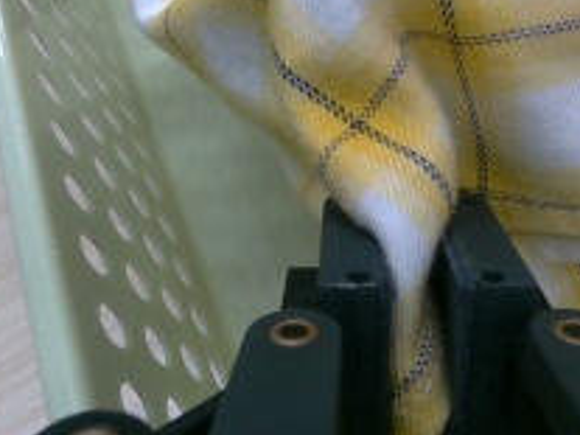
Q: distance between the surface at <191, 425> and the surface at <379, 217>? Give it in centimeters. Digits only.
3.5

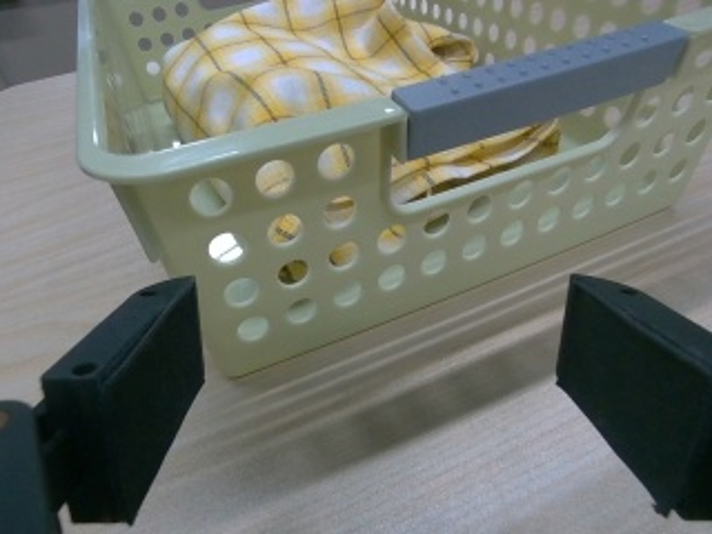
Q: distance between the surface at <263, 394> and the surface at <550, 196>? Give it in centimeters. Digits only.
11.1

